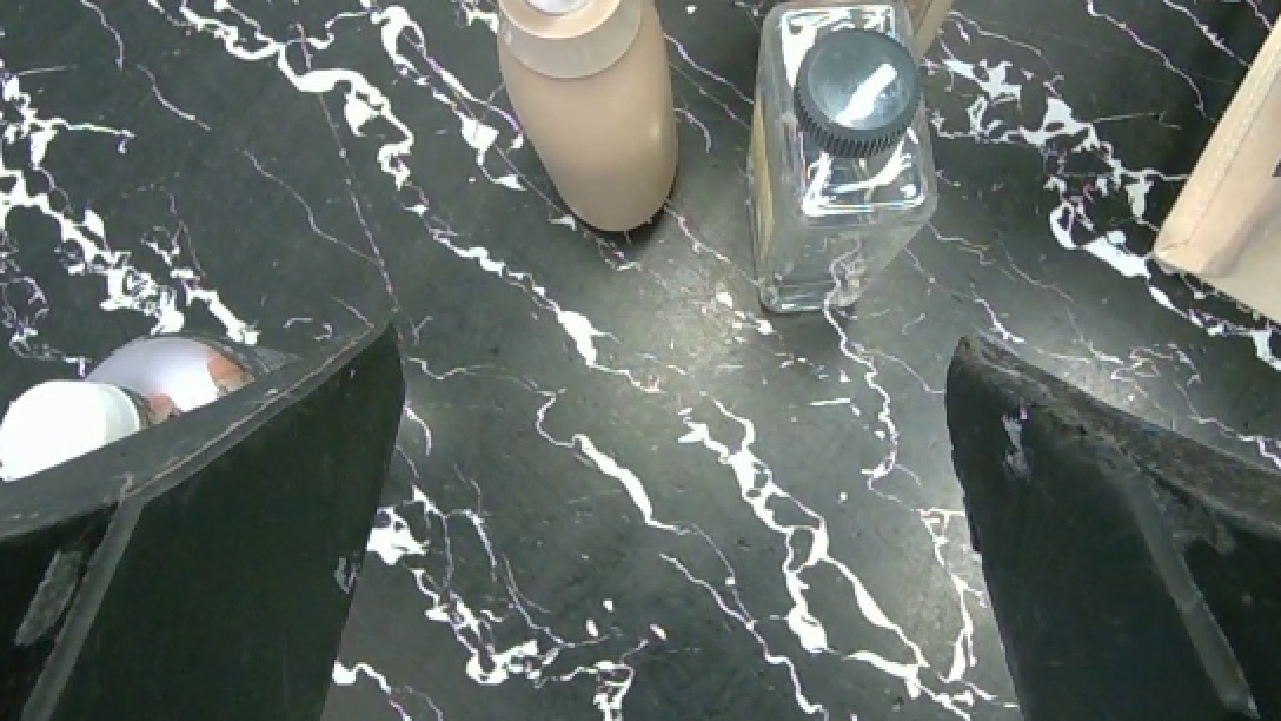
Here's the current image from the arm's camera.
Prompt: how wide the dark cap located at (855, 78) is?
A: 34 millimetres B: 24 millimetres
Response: A

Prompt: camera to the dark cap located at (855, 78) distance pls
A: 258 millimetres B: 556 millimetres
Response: A

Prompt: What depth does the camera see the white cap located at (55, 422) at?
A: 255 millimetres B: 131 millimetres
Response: A

